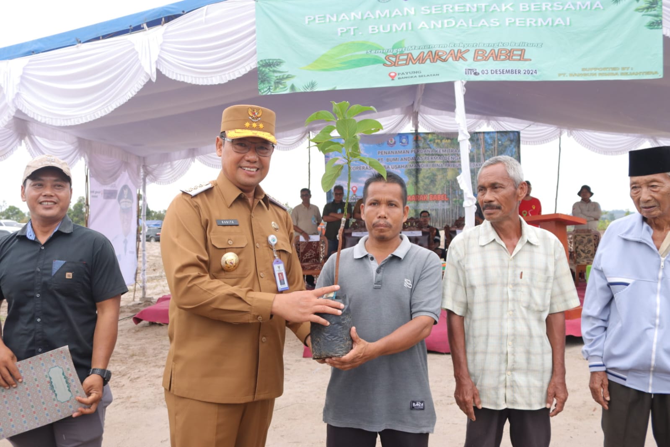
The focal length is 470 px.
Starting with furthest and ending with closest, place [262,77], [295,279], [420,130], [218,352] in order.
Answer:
[420,130] > [262,77] > [295,279] > [218,352]

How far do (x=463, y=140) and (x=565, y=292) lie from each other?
11.1 feet

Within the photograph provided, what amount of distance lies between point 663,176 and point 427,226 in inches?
279

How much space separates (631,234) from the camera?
6.97 ft

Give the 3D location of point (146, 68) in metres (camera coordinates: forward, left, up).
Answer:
(5.18, 2.10, 1.72)

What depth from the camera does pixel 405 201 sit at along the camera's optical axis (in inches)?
81.8

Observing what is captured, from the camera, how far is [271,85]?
511cm

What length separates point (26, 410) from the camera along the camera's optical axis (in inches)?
75.7

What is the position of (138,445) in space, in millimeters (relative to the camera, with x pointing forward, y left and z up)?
(3381, 1423, -1613)

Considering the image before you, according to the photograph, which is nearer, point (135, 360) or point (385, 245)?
point (385, 245)

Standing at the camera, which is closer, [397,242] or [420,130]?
[397,242]

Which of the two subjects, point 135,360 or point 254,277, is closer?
point 254,277

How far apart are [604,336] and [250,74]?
5.21 meters

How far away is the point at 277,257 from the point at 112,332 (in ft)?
2.77

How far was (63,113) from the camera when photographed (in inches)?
218

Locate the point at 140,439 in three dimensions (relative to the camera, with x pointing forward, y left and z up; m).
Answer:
(3.48, 1.45, -1.61)

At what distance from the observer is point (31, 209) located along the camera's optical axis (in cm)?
209

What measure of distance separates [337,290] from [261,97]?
6.11m

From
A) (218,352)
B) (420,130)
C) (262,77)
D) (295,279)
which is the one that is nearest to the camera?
(218,352)

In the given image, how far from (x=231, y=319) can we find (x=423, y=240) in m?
6.55

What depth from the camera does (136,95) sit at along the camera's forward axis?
6316 mm

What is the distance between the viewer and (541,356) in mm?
2010

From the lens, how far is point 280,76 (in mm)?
5109
